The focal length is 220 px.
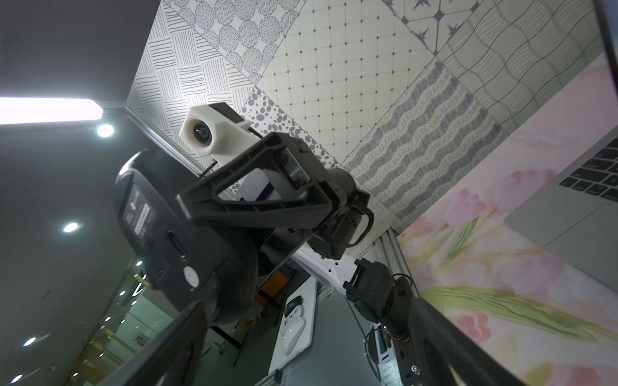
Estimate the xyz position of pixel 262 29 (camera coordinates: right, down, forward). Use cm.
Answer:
(-11.9, -40.4, 58.9)

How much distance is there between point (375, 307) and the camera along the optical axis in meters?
0.38

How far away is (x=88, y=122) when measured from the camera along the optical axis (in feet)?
1.89

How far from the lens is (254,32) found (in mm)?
594

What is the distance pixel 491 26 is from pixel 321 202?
2.267ft

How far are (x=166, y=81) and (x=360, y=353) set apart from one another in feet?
2.91

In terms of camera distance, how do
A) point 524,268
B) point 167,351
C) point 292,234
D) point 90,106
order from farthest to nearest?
point 90,106
point 524,268
point 292,234
point 167,351

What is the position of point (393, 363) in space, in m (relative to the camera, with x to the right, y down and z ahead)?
(0.166, 0.309, 0.410)

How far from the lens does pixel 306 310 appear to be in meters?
0.78

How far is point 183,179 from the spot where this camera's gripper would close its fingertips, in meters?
0.08

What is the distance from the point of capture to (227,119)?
0.18 meters

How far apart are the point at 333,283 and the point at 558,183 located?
414mm

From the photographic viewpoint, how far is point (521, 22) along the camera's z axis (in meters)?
0.51

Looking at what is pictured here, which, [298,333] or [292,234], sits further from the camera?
[298,333]

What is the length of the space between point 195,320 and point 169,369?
16mm

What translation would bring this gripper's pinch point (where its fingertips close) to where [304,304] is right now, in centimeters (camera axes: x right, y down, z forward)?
(-0.7, 36.5, 73.5)

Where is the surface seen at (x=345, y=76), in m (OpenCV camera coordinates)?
(0.110, -0.288, 0.596)

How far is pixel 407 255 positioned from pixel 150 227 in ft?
1.95

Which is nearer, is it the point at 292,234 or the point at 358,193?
the point at 292,234

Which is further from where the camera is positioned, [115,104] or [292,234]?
[115,104]

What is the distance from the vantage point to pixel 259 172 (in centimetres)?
17.0

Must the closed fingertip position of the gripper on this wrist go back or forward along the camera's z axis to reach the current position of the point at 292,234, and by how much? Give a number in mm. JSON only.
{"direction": "forward", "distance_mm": 63}

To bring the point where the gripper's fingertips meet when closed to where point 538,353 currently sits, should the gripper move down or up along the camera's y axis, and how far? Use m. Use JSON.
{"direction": "down", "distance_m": 0.138}

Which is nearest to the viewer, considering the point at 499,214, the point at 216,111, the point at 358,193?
the point at 216,111

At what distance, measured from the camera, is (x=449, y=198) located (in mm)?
573

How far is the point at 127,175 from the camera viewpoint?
10.4 cm

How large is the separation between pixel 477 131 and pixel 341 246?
571 mm
